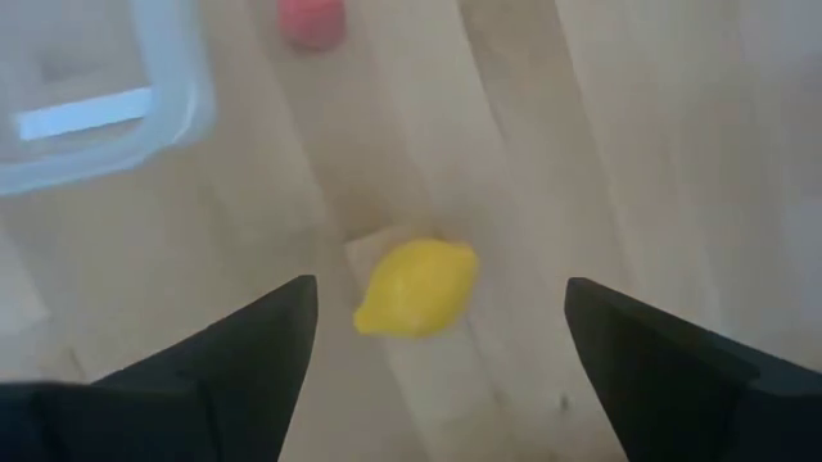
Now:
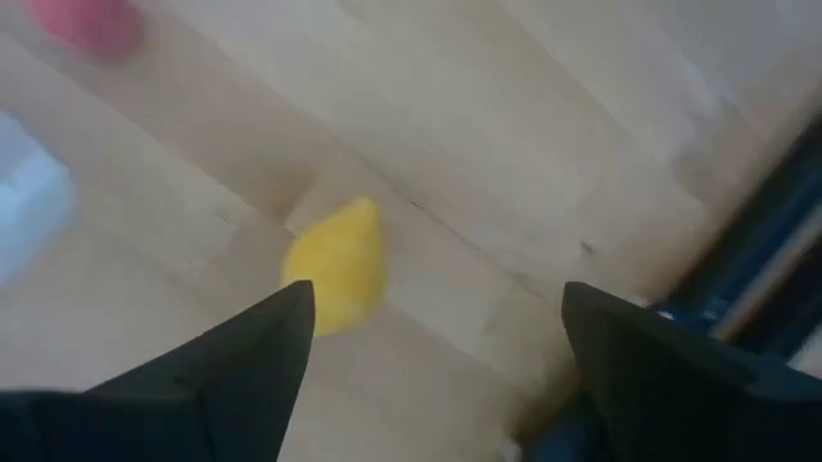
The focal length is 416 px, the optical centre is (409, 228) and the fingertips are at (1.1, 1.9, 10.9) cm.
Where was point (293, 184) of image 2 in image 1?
[372, 219]
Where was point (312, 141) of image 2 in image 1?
[407, 193]
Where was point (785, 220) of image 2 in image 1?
out of view
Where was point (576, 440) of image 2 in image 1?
out of view
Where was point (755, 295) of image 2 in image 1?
out of view
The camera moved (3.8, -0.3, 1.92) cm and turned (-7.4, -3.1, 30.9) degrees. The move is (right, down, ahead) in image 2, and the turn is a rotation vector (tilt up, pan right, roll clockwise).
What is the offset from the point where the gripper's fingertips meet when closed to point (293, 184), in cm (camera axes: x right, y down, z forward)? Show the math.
Match in image 1: (372, 219)
Lens distortion: small
Corrected for the turn = (372, 219) rotated by (7.4, 3.1, -30.9) degrees = (380, 182)
Disparity in x = 380 - 293 = 87 px
Pixels from centre = 380 - 409 = -29 px
Depth = (focal length · move right - pixels from centre · move ahead) / disparity = (416 · 3.8 - (-29) · 1.92) / 87 = (1580.8 - (-55.68)) / 87 = 1636.48 / 87 = 18.8 cm
Right of the camera = (x - centre x) · depth / focal length = (293 - 409) · 18.8 / 416 = -5.2 cm
Down from the camera = (y - centre y) · depth / focal length = (184 - 228) · 18.8 / 416 = -2.0 cm
Offset = (right, down, depth) - fingertips = (-5.2, -2.0, 18.8) - (1.1, 1.9, 10.9) = (-6.3, -3.9, 7.9) cm
Between the fingers? no
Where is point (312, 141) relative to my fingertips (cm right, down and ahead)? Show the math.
Match in image 1: (407, 193)
Lens distortion: small
Corrected for the turn = (407, 193) rotated by (7.4, 3.1, -30.9) degrees = (396, 141)
Disparity in x = 396 - 312 = 84 px
Pixels from centre = 396 - 409 = -13 px
Depth = (focal length · move right - pixels from centre · move ahead) / disparity = (416 · 3.8 - (-13) · 1.92) / 84 = (1580.8 - (-24.96)) / 84 = 1605.76 / 84 = 19.1 cm
Right of the camera = (x - centre x) · depth / focal length = (312 - 409) · 19.1 / 416 = -4.5 cm
Down from the camera = (y - centre y) · depth / focal length = (141 - 228) · 19.1 / 416 = -4.0 cm
Offset = (right, down, depth) - fingertips = (-4.5, -4.0, 19.1) - (1.1, 1.9, 10.9) = (-5.6, -5.9, 8.2) cm
Between the fingers? no
